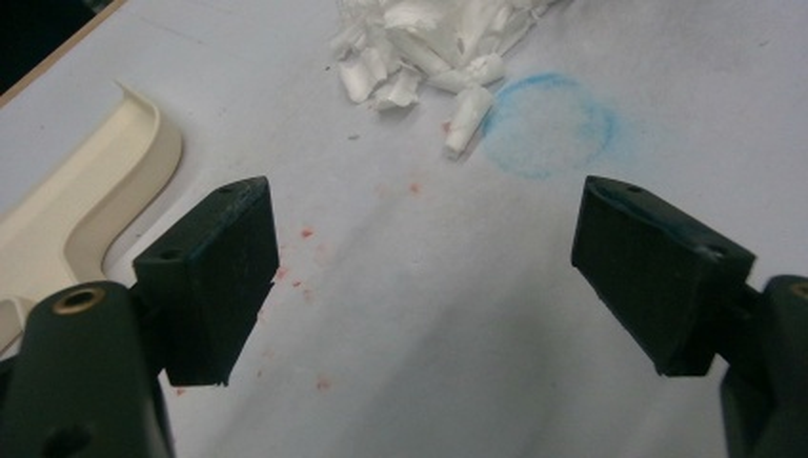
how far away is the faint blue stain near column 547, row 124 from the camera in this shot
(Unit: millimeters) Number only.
149
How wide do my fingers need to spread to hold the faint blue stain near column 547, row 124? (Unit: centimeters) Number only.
4.4
